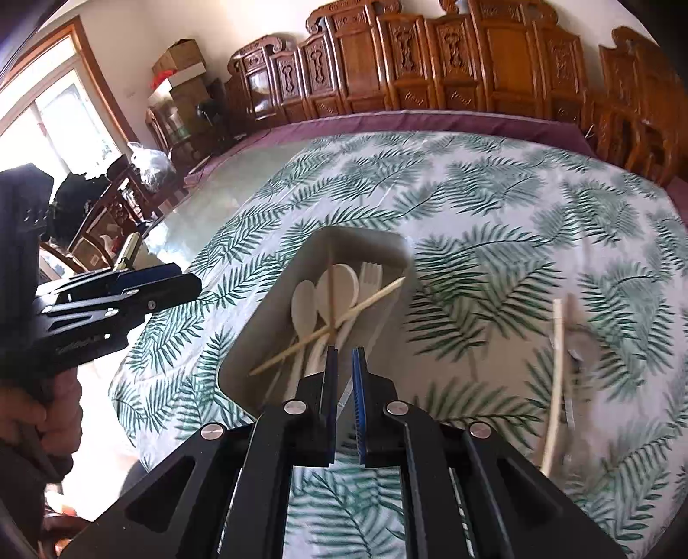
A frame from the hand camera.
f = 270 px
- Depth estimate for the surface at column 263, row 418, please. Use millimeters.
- I'd estimate 71 mm.
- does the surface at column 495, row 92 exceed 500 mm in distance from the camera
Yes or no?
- Yes
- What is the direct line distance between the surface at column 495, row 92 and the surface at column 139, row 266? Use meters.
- ~1.382 m
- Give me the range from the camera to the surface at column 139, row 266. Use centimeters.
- Its depth is about 50.9 cm.
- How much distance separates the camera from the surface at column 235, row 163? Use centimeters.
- It's about 78.7 cm away.
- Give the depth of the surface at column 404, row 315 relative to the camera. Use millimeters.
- 252 mm or so.
